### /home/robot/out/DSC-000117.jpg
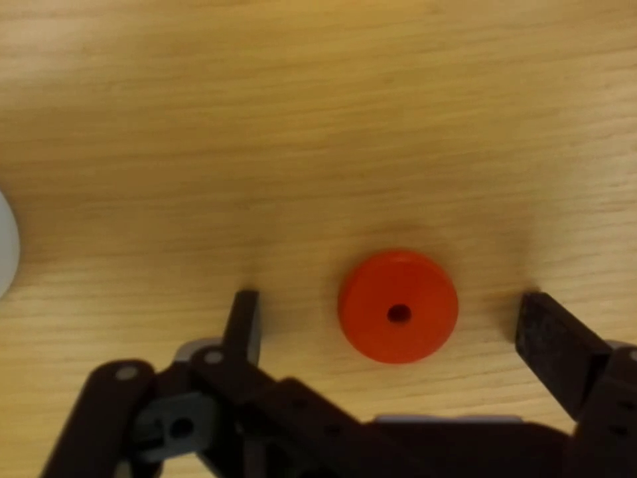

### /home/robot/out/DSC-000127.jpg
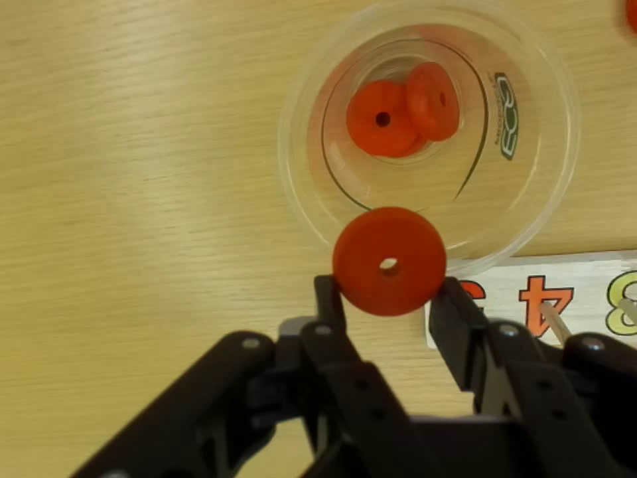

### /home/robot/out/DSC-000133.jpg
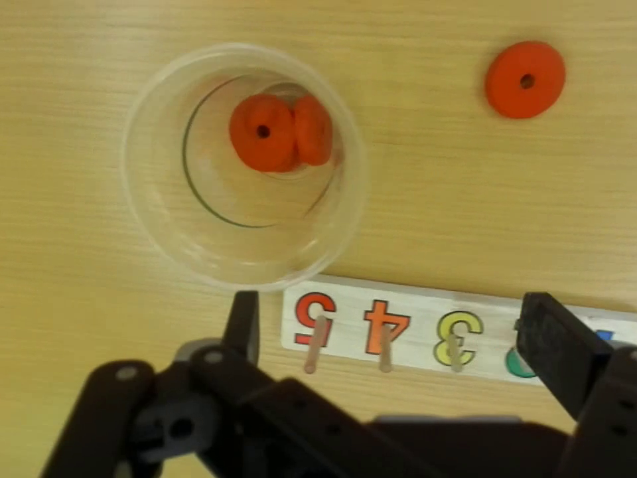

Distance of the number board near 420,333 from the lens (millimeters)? 312 mm
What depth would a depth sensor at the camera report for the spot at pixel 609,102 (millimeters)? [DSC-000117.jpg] 141 mm
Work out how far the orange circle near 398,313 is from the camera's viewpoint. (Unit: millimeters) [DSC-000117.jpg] 154 mm
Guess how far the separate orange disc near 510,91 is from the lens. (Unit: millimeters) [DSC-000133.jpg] 250 mm
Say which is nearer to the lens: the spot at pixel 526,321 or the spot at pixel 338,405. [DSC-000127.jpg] The spot at pixel 338,405
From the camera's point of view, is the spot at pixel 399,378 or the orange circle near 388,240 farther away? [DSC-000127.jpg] The spot at pixel 399,378
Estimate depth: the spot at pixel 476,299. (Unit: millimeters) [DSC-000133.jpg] 301 mm
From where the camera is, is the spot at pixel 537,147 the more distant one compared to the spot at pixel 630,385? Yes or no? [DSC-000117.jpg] Yes
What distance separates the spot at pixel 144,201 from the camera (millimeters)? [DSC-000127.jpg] 291 mm
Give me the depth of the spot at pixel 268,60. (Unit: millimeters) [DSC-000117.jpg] 133 mm
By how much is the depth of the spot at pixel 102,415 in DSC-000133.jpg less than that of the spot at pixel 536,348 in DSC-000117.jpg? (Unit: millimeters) 59 mm
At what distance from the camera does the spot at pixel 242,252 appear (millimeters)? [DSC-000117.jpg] 151 mm
